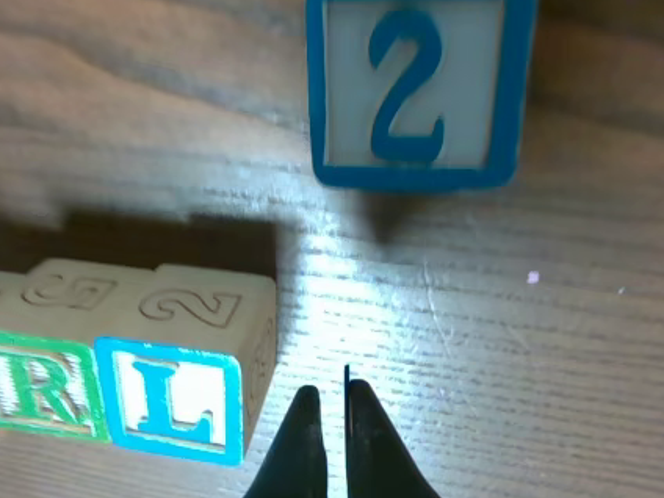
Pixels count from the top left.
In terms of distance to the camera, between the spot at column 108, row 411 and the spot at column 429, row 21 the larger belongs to the spot at column 108, row 411.
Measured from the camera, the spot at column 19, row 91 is 0.11 metres away.
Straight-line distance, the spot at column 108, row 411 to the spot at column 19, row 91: 0.07 metres.
